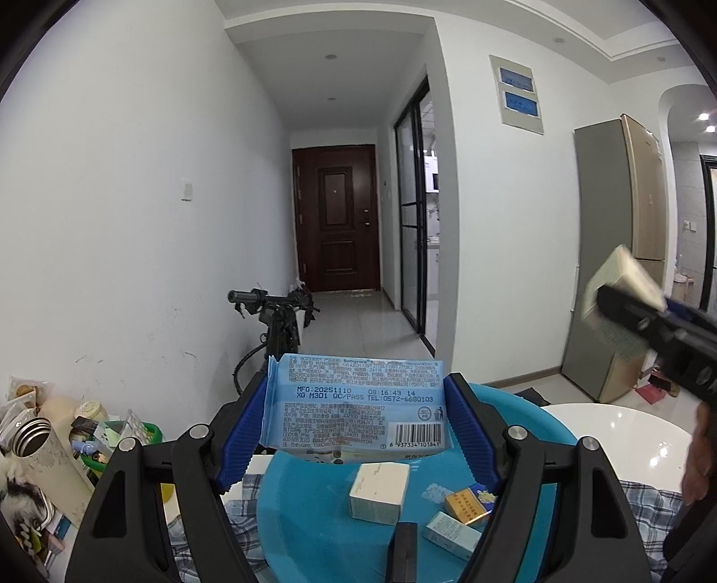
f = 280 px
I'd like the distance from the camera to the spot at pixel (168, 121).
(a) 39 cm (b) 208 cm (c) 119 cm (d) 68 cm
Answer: d
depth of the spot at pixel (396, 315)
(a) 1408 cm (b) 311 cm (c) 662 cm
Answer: b
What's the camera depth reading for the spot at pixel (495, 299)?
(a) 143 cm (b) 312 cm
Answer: a
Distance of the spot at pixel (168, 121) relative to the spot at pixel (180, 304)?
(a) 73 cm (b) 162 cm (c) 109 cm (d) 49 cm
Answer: a
